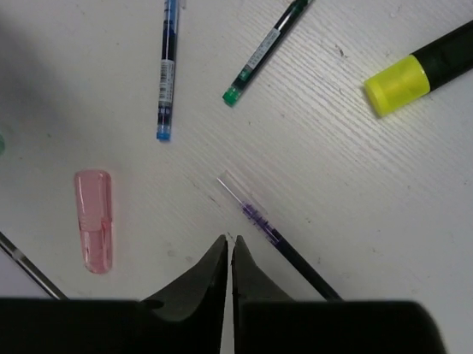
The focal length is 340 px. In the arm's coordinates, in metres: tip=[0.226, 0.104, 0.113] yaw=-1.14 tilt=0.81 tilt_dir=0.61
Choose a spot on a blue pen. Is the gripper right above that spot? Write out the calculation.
Blue pen: at (169, 93)
Spot straight below the gripper: (261, 216)
Gap right in the image ~ -0.070 m
Gap up in the image ~ 0.090 m
Image right, in the arm's axes = (cos(yaw), sin(yaw)) = (cos(-1.14), sin(-1.14)) = (0.418, -0.909)
Image up, in the arm's axes = (-sin(yaw), cos(yaw)) = (0.909, 0.418)
Move = gap right * image right + gap up * image up = -0.070 * (0.418, -0.909) + 0.090 * (0.909, 0.418) = (0.053, 0.101) m
Goal = tip + move = (0.226, 0.104) + (0.053, 0.101) = (0.279, 0.205) m
Length of the move = sqrt(0.053**2 + 0.101**2) = 0.114 m
Lined up (within 0.02 m)? 0.114 >= 0.02, so no
